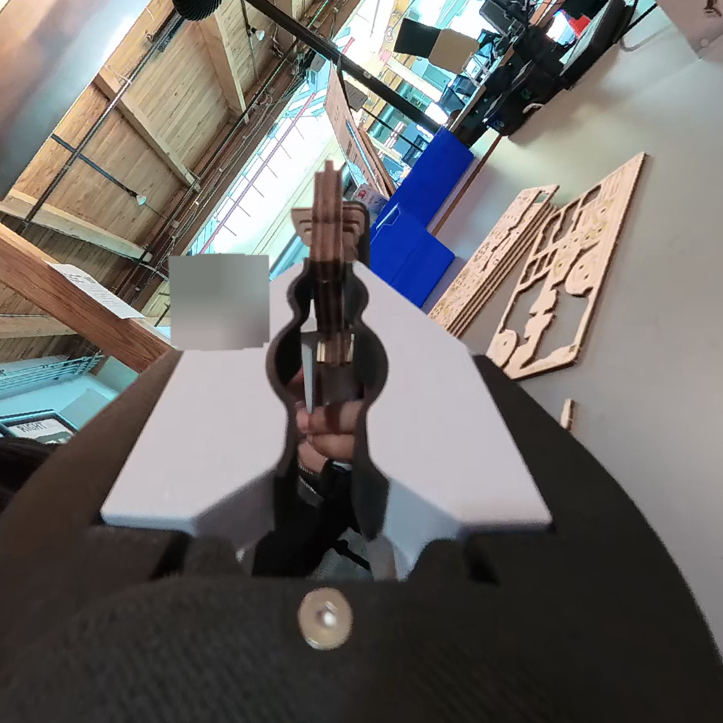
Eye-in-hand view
> Range to the surface at (464, 325) in m? Format: JSON
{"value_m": 0.394}
> Please tell me the depth of the surface at (535, 116) as seen from the camera. Measure in m. Format: JSON
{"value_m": 0.678}
> Of the two, the surface at (288, 332) and the surface at (442, 37), which is closest to the camera? Format: JSON
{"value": "surface at (288, 332)"}
> Please tell me whether the surface at (573, 253) or the surface at (645, 296) is farther from the camera. Format: JSON
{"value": "surface at (573, 253)"}
> The surface at (710, 615) — depth in m? Format: JSON
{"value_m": 0.125}
